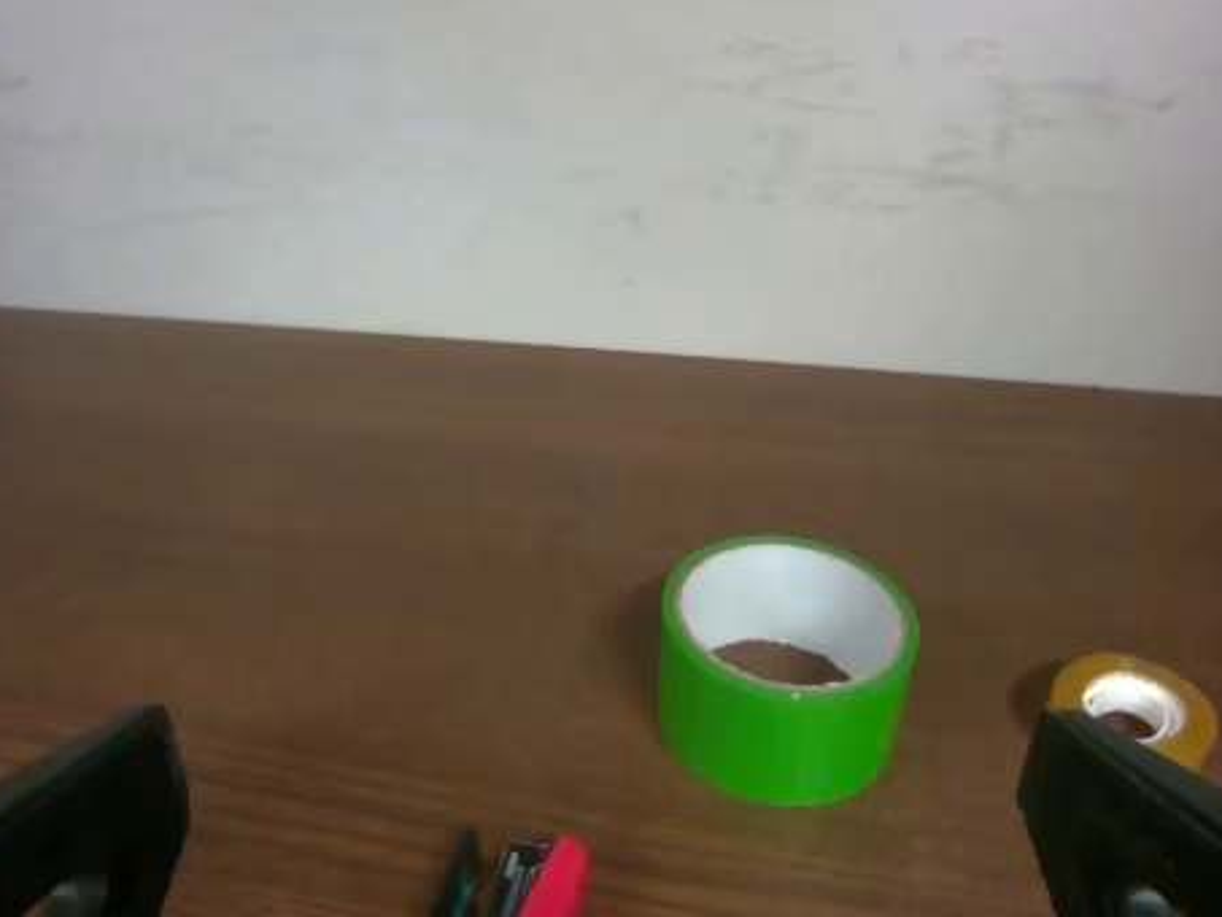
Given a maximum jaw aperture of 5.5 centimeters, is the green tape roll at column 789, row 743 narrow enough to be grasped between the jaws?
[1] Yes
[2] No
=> 2
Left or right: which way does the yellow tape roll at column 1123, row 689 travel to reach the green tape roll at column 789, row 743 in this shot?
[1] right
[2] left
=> 2
